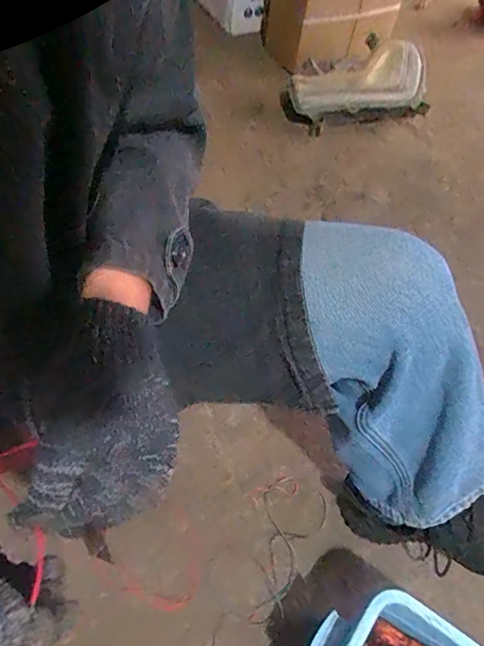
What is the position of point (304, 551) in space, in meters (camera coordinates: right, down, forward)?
(0.093, 0.339, 0.702)

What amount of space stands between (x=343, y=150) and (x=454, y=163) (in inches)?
15.41

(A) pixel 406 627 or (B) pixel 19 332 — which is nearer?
(B) pixel 19 332

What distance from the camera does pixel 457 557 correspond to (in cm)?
64.2

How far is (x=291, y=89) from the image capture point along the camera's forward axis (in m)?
1.33

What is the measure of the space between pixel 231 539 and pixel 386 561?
0.23 meters

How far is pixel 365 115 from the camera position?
129.2 centimetres

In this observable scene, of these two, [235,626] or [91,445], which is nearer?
[91,445]

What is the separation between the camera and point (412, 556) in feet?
2.33

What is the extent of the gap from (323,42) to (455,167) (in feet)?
1.73

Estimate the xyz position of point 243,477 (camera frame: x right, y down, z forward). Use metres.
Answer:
(0.003, 0.248, 0.761)

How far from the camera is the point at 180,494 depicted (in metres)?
0.72

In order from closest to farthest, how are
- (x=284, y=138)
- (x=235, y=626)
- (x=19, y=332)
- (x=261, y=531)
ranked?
(x=19, y=332), (x=235, y=626), (x=261, y=531), (x=284, y=138)

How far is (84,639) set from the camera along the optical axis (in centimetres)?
59.8

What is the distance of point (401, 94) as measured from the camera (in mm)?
1323

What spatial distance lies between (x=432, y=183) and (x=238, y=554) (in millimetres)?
1176

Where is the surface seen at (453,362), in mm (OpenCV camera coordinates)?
(191, 35, 426)

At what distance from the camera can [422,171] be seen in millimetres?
1401

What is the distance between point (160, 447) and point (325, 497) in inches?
21.76

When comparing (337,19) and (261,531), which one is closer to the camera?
(261,531)

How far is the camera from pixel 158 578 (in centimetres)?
65.5

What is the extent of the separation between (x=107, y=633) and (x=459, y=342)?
1.841ft

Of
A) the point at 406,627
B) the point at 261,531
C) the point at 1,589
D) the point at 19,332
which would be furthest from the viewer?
the point at 261,531
